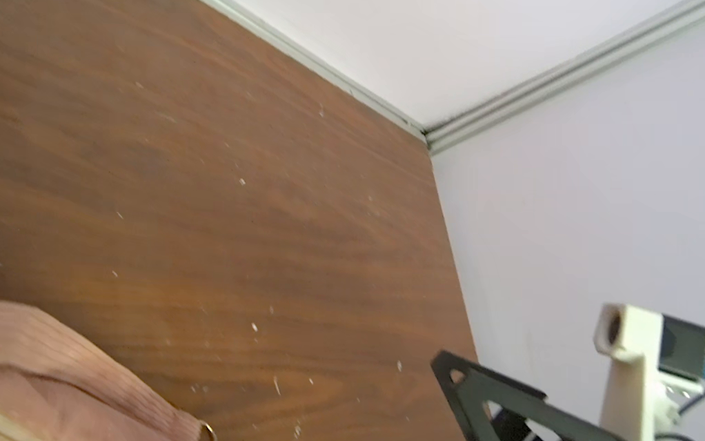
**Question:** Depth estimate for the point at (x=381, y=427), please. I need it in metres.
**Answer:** 0.491 metres

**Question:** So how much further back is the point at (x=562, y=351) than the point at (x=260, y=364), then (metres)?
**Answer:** 0.323 metres

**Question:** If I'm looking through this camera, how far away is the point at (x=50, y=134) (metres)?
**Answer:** 0.295 metres

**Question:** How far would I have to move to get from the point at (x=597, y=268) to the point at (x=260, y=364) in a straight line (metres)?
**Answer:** 0.529 metres

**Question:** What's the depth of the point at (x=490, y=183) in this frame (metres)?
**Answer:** 0.823 metres

